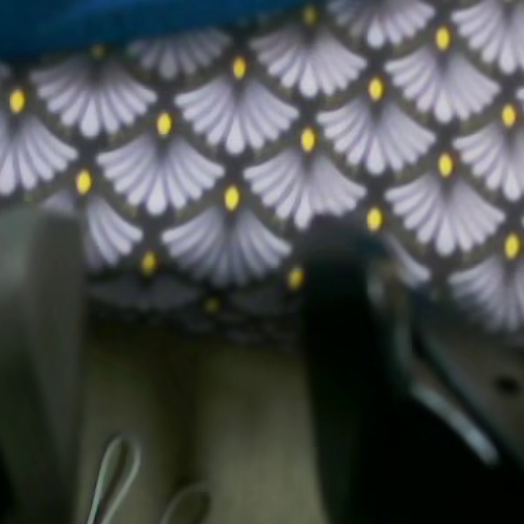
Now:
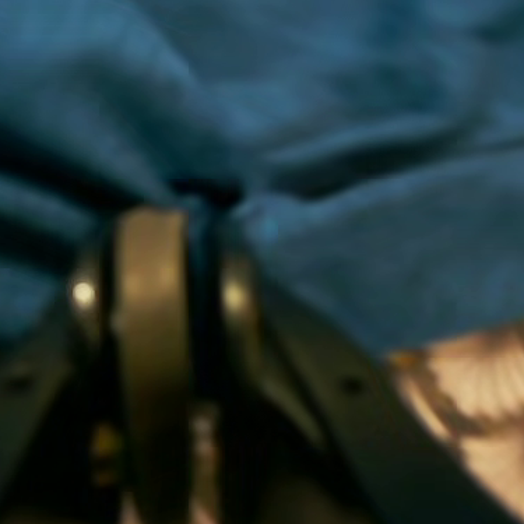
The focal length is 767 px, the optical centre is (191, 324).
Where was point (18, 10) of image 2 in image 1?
out of view
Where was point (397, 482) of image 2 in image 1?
on the gripper
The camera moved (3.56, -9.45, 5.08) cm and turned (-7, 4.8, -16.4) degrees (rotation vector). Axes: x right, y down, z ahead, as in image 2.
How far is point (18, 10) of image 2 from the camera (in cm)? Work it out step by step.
In image 1: out of view, so can't triangulate
Depth ≈ 12.9 cm
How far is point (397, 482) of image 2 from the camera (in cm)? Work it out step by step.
In image 1: it moves with the camera, so can't triangulate
Depth ≈ 6.7 cm
